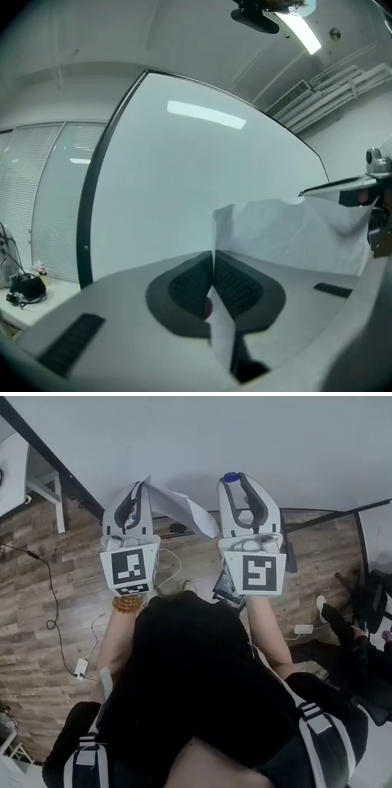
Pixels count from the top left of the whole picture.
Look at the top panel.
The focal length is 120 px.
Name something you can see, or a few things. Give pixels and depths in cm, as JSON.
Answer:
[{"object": "whiteboard", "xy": [194, 168], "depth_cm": 17.9}]

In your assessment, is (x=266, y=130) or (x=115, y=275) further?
(x=266, y=130)

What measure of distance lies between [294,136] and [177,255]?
0.720 meters

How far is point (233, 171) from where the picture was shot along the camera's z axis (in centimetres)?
20.2

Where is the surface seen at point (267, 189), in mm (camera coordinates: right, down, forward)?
(155, -14, 221)

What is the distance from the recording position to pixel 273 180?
0.238 meters

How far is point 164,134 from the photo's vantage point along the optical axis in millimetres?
180

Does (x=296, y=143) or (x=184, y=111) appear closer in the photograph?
(x=184, y=111)

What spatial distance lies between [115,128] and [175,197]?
0.497ft

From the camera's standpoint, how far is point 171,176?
0.536 feet

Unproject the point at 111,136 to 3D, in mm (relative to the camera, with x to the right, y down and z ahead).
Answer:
(-135, -93, 151)

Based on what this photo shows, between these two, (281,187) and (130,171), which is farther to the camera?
(281,187)

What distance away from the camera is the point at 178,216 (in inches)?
5.87

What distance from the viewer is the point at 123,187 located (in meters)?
0.139

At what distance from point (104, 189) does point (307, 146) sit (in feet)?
3.023

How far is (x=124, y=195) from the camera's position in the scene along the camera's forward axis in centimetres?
13.7

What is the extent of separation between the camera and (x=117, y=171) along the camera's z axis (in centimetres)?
14.1

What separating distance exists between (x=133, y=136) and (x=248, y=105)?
40.6cm
